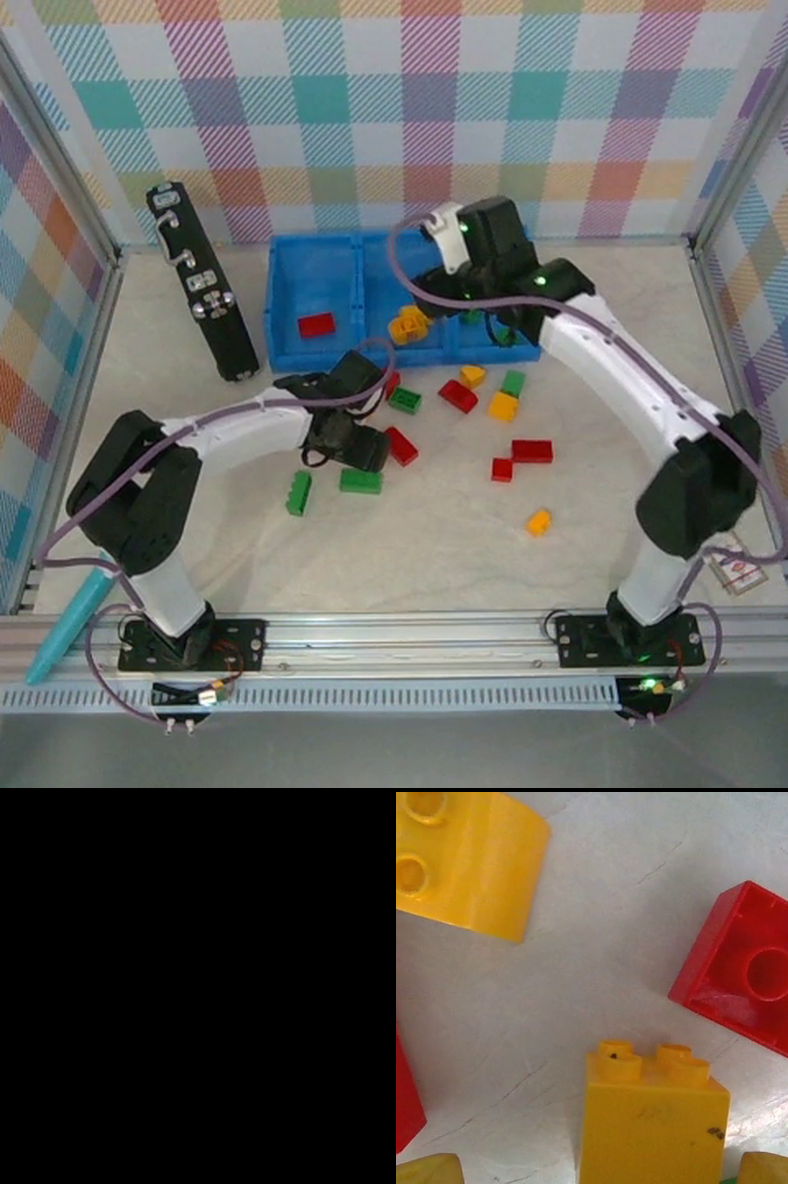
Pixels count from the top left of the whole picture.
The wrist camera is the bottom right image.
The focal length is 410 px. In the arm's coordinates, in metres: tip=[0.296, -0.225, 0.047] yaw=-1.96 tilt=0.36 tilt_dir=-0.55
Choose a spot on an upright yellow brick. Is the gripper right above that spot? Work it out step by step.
Upright yellow brick: pixel (649, 1161)
Where the gripper would land: (600, 1175)
Error right in the picture ≈ 0.011 m
Error up in the picture ≈ 0.005 m
Picture right, in the arm's axes = (cos(yaw), sin(yaw)) = (cos(-1.96), sin(-1.96)) = (-0.379, -0.925)
Picture up, in the arm's axes = (-sin(yaw), cos(yaw)) = (0.925, -0.379)
Move = error right · picture right + error up · picture up = 0.011 · (-0.379, -0.925) + 0.005 · (0.925, -0.379) = (0.000, -0.012) m
Target = tip + move = (0.296, -0.225) + (0.000, -0.012) = (0.296, -0.237) m
Length of the move = √(0.000² + (-0.012)²) = 0.012 m
Lined up (within 0.02 m)? 0.012 < 0.02, so yes
